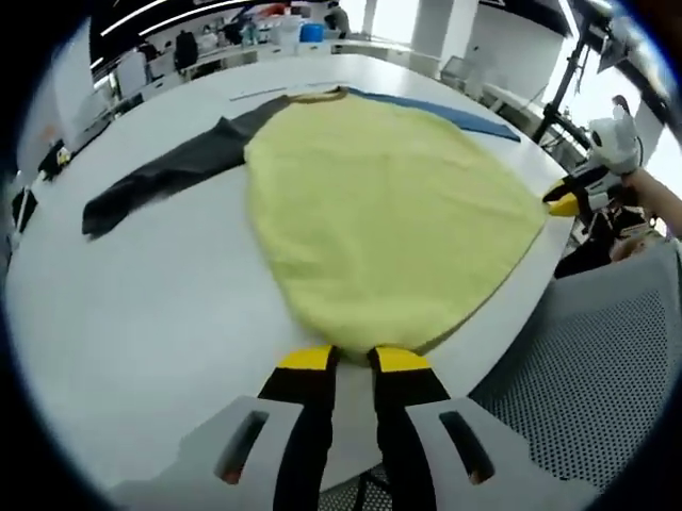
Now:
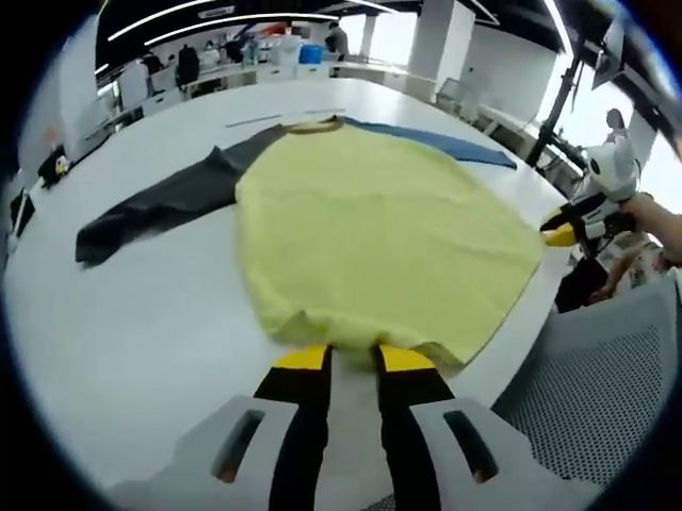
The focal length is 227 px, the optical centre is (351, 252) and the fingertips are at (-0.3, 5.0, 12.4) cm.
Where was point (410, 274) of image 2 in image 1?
[419, 225]
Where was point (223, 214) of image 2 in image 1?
[232, 174]
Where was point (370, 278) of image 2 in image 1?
[380, 227]
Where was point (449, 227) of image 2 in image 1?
[454, 186]
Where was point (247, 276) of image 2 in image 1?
[259, 231]
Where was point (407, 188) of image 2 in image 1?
[413, 151]
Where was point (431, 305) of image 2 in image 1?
[439, 253]
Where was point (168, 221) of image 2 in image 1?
[176, 185]
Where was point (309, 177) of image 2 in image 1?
[316, 139]
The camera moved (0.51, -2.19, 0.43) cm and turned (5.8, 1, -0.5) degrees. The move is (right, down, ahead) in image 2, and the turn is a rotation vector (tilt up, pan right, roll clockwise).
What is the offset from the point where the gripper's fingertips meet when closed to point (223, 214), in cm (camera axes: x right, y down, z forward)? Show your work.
In image 1: (232, 174)
Lens distortion: too large to triangulate
Estimated depth ≈ 21.0 cm
Right of the camera ≈ -13.5 cm
Down from the camera ≈ -4.0 cm
From the fingertips = (right, down, depth) − fingertips = (-13.5, -4.0, 21.0) − (-0.3, 5.0, 12.4) = (-13.2, -9.0, 8.6) cm
Would closing now pinch that exact spot? no
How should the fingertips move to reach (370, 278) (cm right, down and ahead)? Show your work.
In image 1: (380, 227)
Lens distortion: small
Corrected for the turn = (380, 227) rotated by (-5.8, -1, 0.5) degrees = (376, 250)
Shift in y = 250 − 278 = -28 px
Pixels from centre = 250 − 252 = -2 px
Depth = (focal length × move down − pixels from centre × move ahead) ÷ shift = (227 × (-2.19) − (-2) × 0.43) ÷ (-28) = (-497.13 − (-0.86)) ÷ (-28) = -496.27 ÷ (-28) = 17.7 cm
Right of the camera = (x − centre x) × depth ÷ focal length = (370 − 351) × 17.7 ÷ 227 = 1.5 cm
Down from the camera = (y − centre y) × depth ÷ focal length = (278 − 252) × 17.7 ÷ 227 = 2.0 cm
From the fingertips = (right, down, depth) − fingertips = (1.5, 2.0, 17.7) − (-0.3, 5.0, 12.4) = (1.8, -3.0, 5.3) cm
Would closing now pinch that exact spot? no
